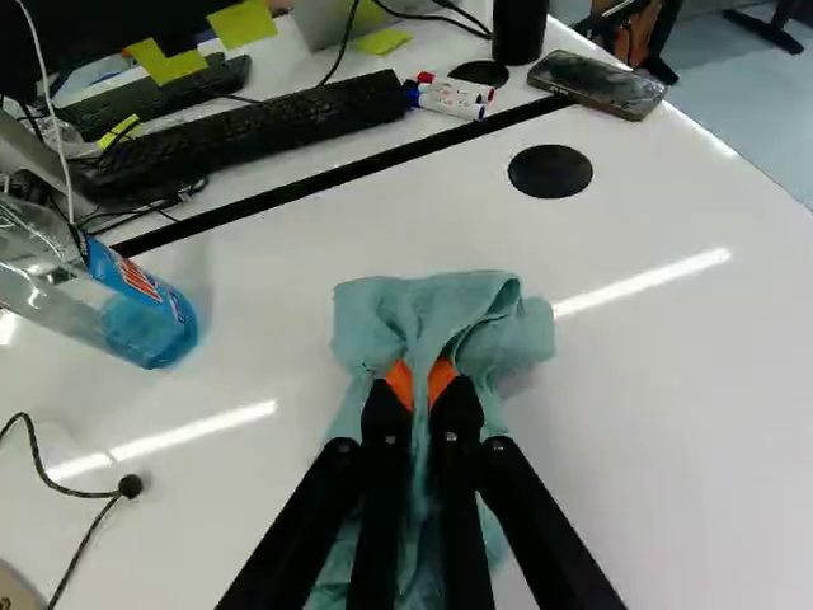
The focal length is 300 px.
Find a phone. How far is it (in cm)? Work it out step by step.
Location: (597, 83)
Edge pixels: (536, 63), (656, 103)
Span in the image = sqrt((656 - 536)^2 + (103 - 63)^2) = 126 px
True span: about 16.4 cm
Distance = focal length * true span / span in the image = 300 * 16.4 / 126 = 39.0 cm
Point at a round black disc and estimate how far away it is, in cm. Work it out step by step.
Location: (549, 172)
Edge pixels: (507, 172), (592, 172)
Span in the image = 592 - 507 = 85 px
True span: about 9.1 cm
Distance = focal length * true span / span in the image = 300 * 9.1 / 85 = 32.1 cm
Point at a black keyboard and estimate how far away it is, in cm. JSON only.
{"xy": [268, 134], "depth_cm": 39.9}
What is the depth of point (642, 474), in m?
0.199
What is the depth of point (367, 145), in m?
0.405
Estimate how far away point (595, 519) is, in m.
0.191
